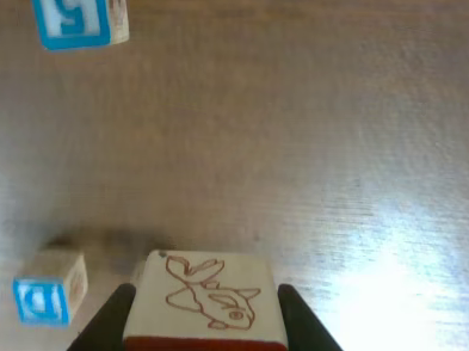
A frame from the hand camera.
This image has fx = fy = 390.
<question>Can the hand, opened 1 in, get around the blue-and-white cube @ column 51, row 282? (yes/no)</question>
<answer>No.</answer>
